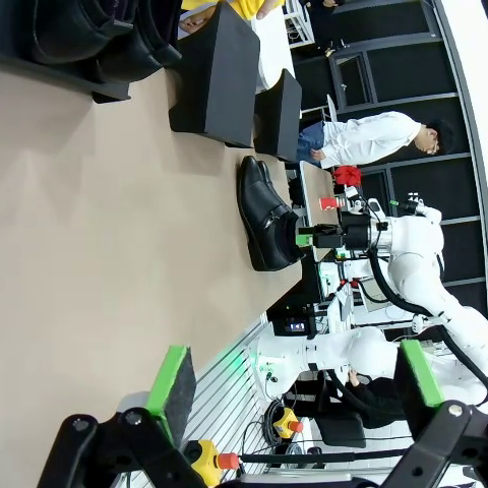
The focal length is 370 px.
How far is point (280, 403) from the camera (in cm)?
116.4
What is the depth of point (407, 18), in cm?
410.4
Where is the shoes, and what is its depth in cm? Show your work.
Location: (265, 215)
Opposite edges: (254, 156), (281, 269)
Apparent span = √((281 - 254)² + (269 - 156)²) = 116 px
Real span ≈ 26.8 cm
Distance = focal length · real span / apparent span = 370 · 26.8 / 116 = 85.5 cm
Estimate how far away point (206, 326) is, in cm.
59.4
